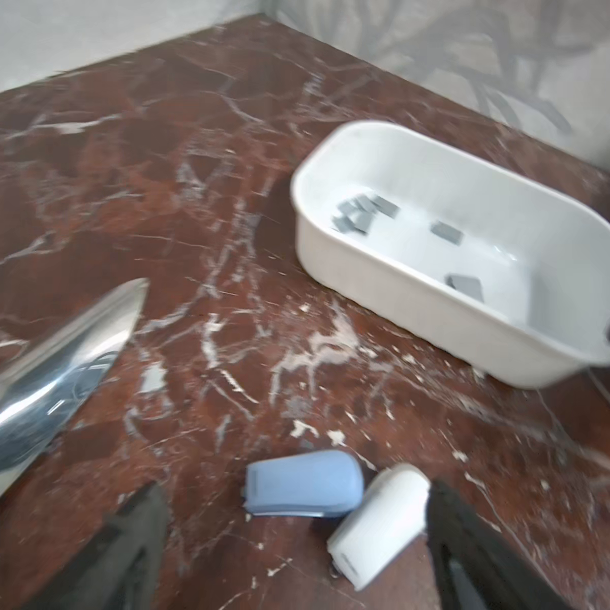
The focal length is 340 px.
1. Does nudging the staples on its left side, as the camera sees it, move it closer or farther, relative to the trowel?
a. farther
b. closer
a
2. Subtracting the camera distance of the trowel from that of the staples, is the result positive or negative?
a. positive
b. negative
a
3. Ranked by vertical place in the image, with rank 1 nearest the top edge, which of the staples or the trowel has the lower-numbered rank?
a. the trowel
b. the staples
b
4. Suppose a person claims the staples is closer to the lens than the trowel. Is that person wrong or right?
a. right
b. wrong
b
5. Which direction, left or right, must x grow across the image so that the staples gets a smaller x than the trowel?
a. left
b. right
a
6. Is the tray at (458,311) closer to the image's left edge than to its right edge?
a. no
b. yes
a
